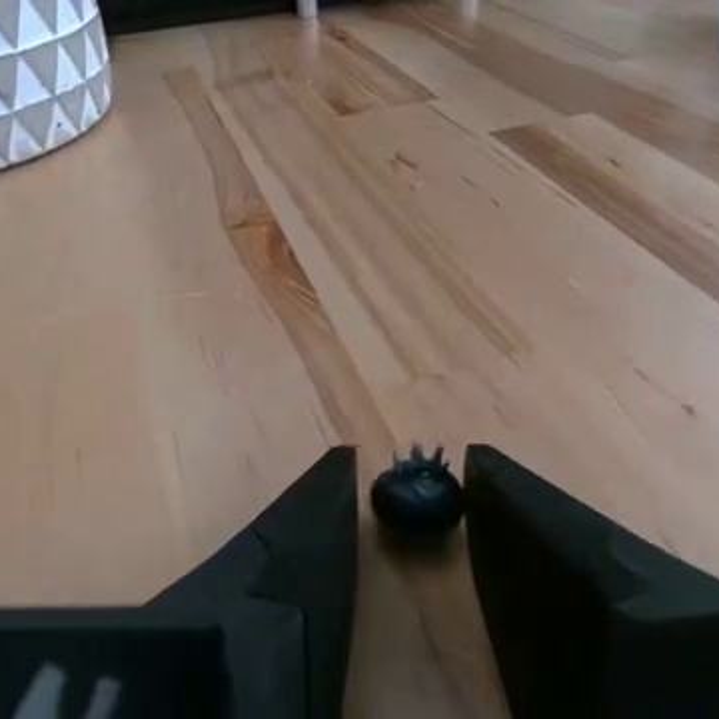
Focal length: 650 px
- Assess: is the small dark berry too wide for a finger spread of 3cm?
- no
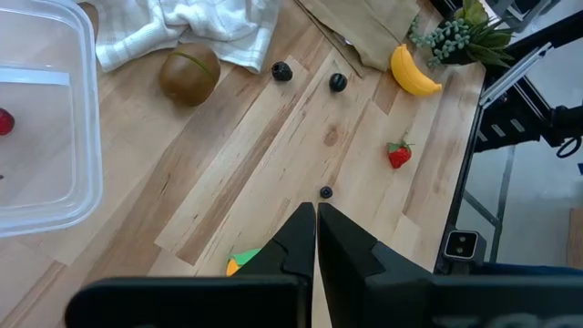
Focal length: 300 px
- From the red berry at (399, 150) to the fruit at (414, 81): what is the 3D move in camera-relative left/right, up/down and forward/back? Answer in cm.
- right by 4.0cm; up by 11.5cm; forward by 4.4cm
